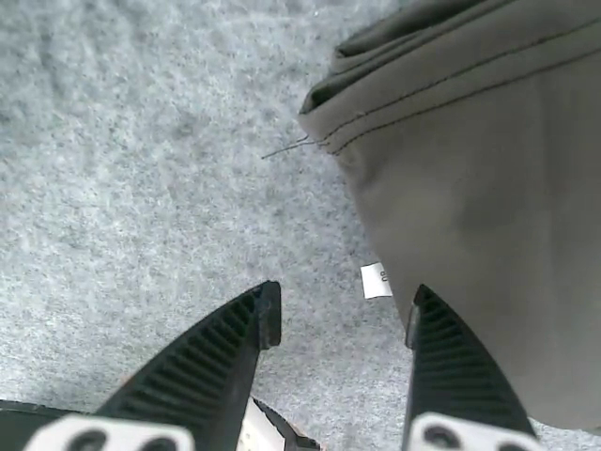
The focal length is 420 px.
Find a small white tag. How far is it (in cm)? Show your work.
Position in the image: (377, 287)
Endpoints: (374, 264), (378, 296)
Size in pixels = sqrt((378 - 374)**2 + (296 - 264)**2) = 32 px
Physical size ~ 1.4 cm
Distance = focal length * physical size / size in pixels = 420 * 1.4 / 32 = 18.4 cm
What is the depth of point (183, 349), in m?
0.098
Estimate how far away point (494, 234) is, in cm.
14.0
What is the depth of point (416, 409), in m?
0.084
